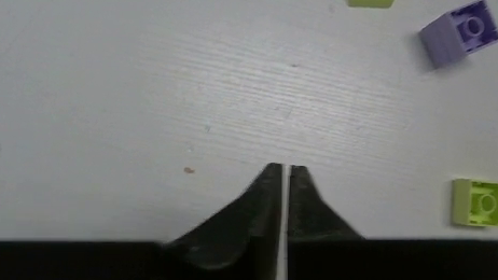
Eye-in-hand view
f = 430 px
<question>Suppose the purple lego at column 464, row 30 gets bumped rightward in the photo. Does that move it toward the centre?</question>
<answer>no</answer>
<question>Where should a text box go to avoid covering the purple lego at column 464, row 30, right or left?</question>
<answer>left</answer>
